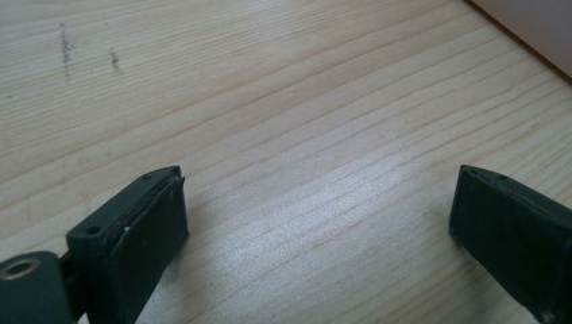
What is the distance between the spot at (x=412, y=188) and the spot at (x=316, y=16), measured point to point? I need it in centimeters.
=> 10.0 cm
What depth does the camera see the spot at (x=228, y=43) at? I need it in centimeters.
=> 14.4 cm
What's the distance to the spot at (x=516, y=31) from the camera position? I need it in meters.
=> 0.142 m
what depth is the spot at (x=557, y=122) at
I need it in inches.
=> 4.9 in
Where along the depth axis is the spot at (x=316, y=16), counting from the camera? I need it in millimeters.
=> 152 mm
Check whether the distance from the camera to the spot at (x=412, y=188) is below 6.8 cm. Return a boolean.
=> false
